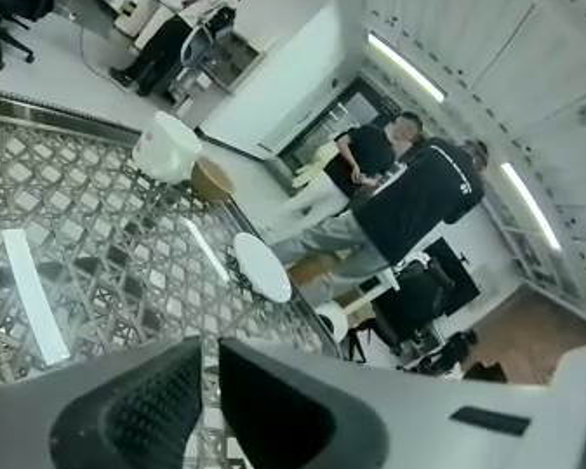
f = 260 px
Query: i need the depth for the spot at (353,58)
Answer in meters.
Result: ~4.075 meters
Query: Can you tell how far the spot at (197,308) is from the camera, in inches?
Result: ~12.7 inches
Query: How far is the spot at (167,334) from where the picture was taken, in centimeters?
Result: ~25.7 centimeters
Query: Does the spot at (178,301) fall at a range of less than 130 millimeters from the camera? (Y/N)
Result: N
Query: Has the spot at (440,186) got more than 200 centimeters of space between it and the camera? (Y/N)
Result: N
